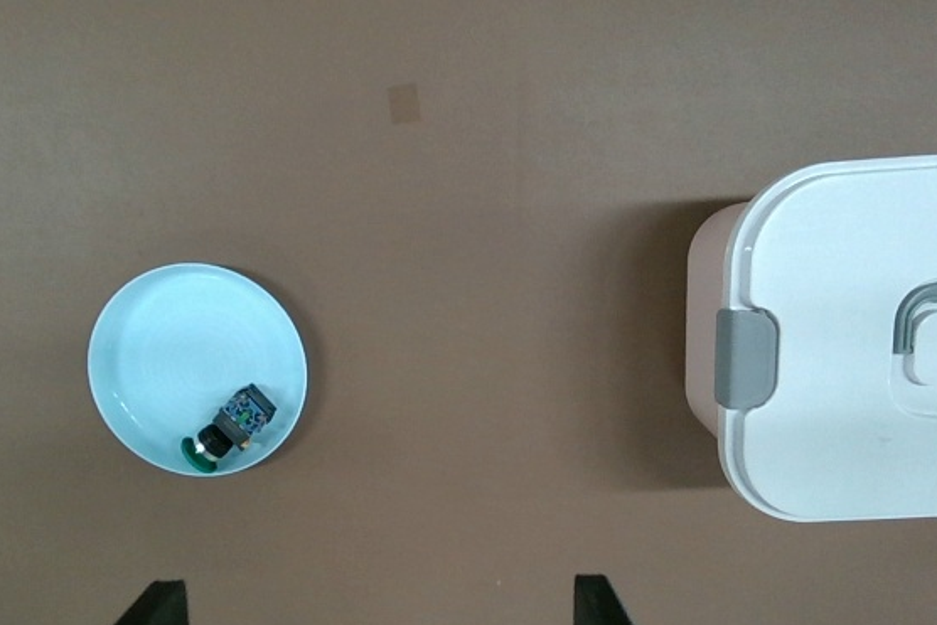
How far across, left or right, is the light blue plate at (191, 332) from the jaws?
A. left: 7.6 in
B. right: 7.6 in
A
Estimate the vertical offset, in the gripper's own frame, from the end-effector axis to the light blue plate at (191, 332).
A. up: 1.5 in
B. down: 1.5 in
A
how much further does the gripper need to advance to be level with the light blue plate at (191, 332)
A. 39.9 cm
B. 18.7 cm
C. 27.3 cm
A
